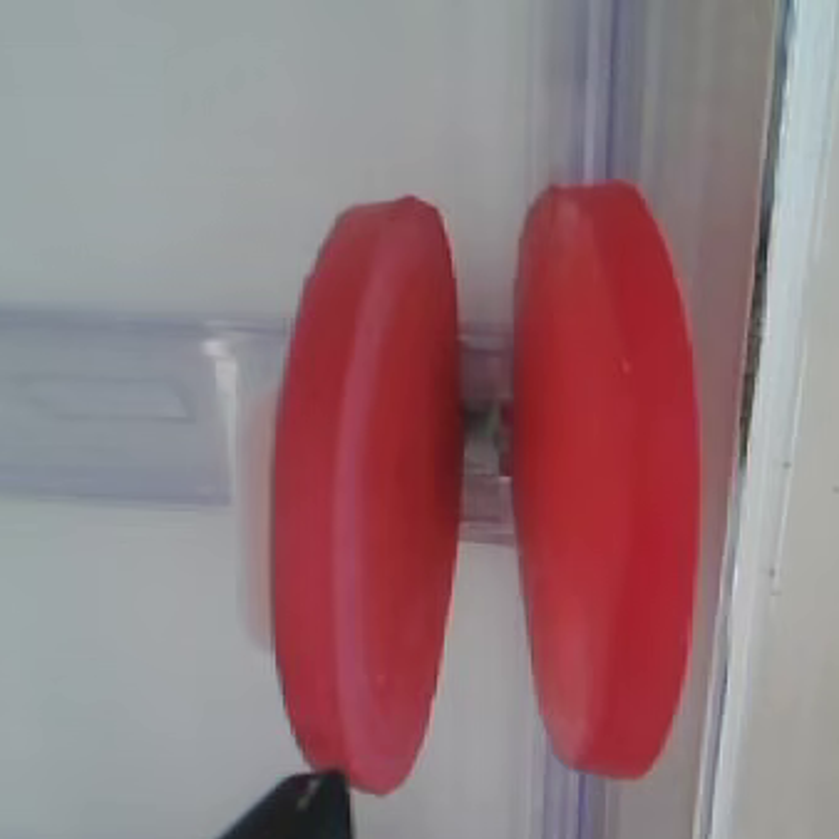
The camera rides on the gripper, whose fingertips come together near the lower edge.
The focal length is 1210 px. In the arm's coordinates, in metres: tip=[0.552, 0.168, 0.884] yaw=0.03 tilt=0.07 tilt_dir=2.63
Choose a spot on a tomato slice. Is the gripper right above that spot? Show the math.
Tomato slice: at (371, 403)
Going straight down, the gripper lands at: (614, 723)
Offset right in the picture ≈ -0.027 m
Offset up in the picture ≈ 0.037 m
Picture right, in the arm's axes = (cos(yaw), sin(yaw)) = (cos(0.03), sin(0.03)) = (1.000, 0.030)
Picture up, in the arm's axes = (-sin(yaw), cos(yaw)) = (-0.030, 1.000)
Move = offset right × picture right + offset up × picture up = -0.027 × (1.000, 0.030) + 0.037 × (-0.030, 1.000) = (-0.028, 0.036) m
Goal = tip + move = (0.552, 0.168) + (-0.028, 0.036) = (0.524, 0.204) m
Length of the move = √((-0.028)² + 0.036²) = 0.046 m
Lined up (within 0.02 m)? 0.046 ≥ 0.02, so no
